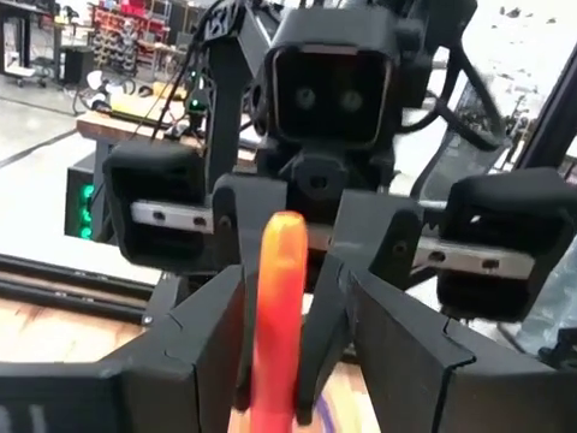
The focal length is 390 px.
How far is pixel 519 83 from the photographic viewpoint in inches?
177.78

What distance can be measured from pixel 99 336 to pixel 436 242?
478 mm

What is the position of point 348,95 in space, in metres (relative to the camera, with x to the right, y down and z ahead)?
(0.023, -0.047, 0.153)

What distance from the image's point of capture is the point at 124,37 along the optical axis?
4777mm

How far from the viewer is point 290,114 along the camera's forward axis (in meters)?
0.163

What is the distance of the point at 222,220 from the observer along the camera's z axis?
0.495ft

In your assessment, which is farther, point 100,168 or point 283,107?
point 100,168

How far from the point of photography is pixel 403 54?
6.00 inches

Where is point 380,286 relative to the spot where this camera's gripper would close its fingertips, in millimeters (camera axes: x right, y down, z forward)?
(17, -4, -17)

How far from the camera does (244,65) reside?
48.5 cm

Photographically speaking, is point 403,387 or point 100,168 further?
point 100,168

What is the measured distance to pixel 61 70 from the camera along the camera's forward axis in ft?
15.867

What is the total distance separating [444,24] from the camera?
0.195 m

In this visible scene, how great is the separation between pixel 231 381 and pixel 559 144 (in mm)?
499

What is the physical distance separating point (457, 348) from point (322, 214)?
0.104 m

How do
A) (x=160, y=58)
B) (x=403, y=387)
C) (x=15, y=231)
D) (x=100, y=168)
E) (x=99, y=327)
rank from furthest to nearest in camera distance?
(x=160, y=58) → (x=100, y=168) → (x=15, y=231) → (x=99, y=327) → (x=403, y=387)

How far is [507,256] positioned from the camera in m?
0.156

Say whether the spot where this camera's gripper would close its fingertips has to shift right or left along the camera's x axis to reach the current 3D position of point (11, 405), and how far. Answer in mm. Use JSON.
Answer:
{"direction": "left", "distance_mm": 29}

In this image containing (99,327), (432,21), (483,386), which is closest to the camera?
(483,386)

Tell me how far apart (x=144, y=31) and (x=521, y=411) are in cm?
557.3

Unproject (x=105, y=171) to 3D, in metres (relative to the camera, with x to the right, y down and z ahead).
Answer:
(-0.080, -0.020, 0.165)

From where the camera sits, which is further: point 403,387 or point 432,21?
point 432,21

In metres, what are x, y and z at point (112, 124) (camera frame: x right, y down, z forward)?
(-0.720, -0.375, 1.554)

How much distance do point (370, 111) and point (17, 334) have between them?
512 mm

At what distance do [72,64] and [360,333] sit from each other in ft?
19.159

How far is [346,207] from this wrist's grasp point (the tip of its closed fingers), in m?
0.044

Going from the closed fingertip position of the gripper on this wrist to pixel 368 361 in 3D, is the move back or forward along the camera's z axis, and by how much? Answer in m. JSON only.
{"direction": "back", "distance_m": 0.017}
